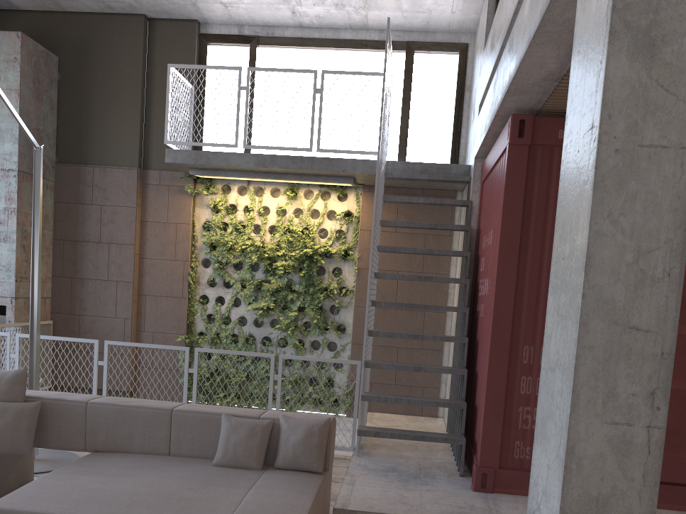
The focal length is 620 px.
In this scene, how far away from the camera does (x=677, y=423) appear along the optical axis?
4861 mm

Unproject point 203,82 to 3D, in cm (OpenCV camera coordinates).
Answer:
(-188, -232, 883)

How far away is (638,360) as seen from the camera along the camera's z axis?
2132 mm

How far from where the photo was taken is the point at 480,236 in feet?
22.1

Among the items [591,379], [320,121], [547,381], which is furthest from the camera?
[320,121]

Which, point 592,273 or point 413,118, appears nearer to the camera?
point 592,273

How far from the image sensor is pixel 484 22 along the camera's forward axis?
7.31 meters

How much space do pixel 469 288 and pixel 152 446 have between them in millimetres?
3996

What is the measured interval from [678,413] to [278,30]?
6766mm

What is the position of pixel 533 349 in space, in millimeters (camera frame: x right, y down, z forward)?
(1574, 762, 5058)

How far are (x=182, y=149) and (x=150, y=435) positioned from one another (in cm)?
495

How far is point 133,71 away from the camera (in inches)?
342

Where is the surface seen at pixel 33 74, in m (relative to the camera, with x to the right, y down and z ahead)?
(-3.88, -2.25, 8.25)

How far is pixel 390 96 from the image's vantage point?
7393mm

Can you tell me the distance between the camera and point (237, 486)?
3.63 m

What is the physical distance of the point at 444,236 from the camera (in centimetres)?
820

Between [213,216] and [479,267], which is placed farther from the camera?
[213,216]

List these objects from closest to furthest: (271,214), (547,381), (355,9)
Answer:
1. (547,381)
2. (355,9)
3. (271,214)

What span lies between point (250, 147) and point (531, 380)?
4396 mm

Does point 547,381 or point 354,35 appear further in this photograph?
point 354,35

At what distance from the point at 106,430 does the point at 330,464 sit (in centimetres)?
160

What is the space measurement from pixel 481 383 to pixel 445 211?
320 cm

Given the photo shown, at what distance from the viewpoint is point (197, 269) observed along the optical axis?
870 cm
